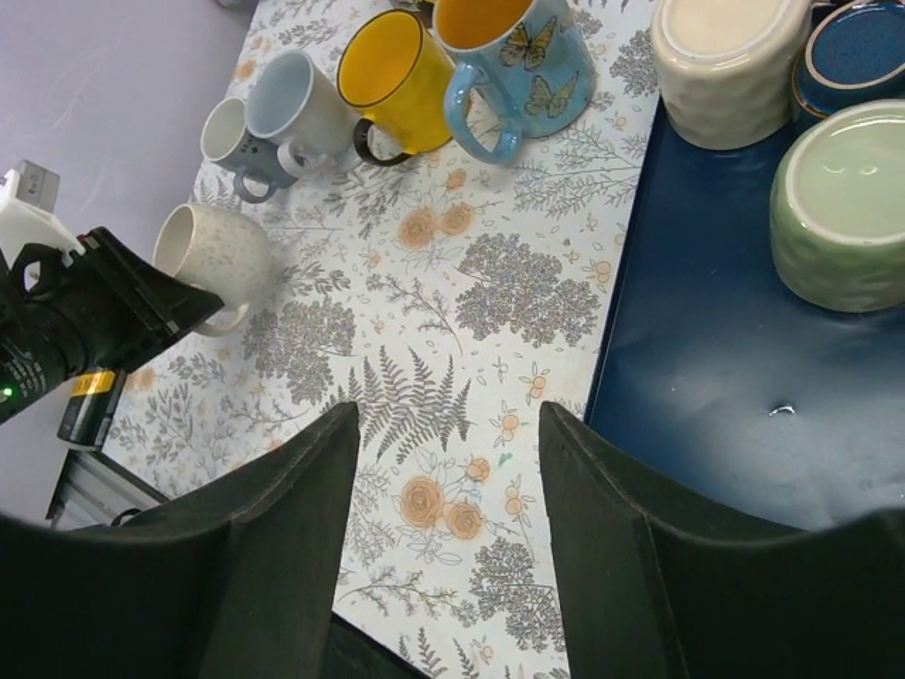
From the camera's view, is it false that the mug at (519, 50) is to the right of the gripper? -> no
If the gripper moved sideways into the mug, which side of the gripper, left or right, would trail behind the contact, as the camera sees it? -> left
